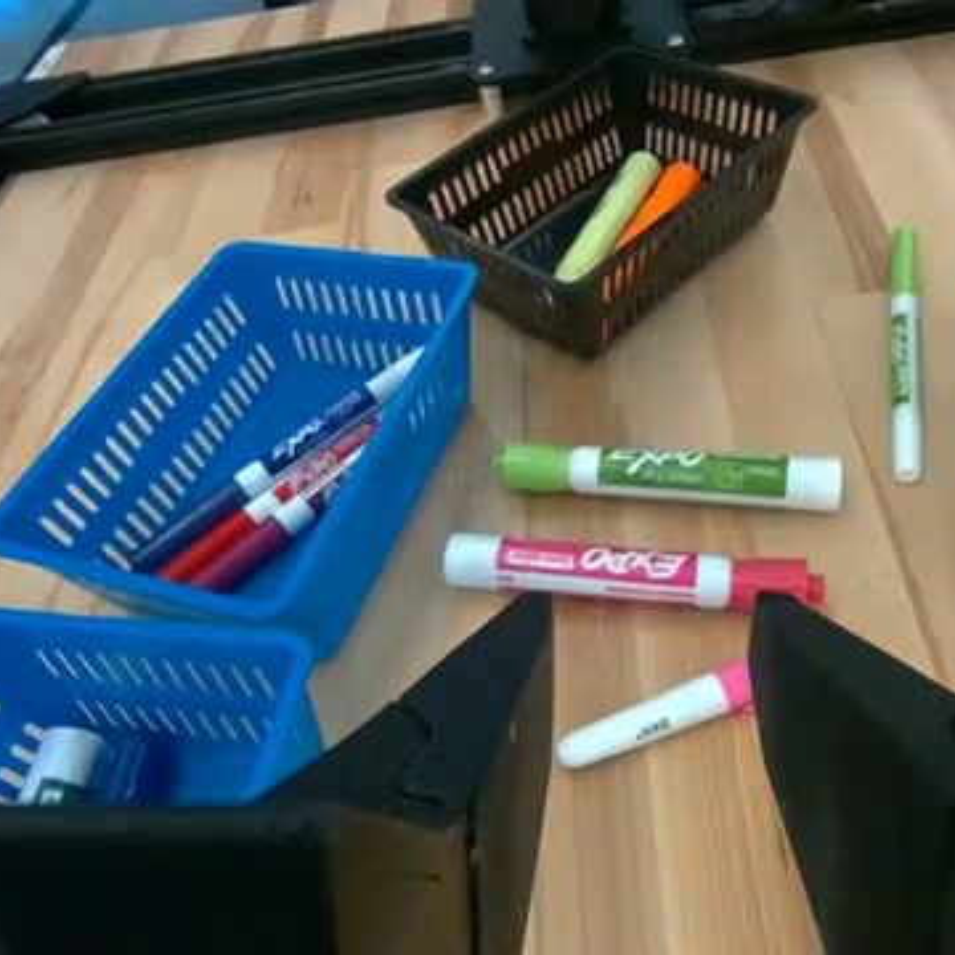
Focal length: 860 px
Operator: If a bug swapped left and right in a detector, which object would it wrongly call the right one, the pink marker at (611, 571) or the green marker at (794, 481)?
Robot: the pink marker
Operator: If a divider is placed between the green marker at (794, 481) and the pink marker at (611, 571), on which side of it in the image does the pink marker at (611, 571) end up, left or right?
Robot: left
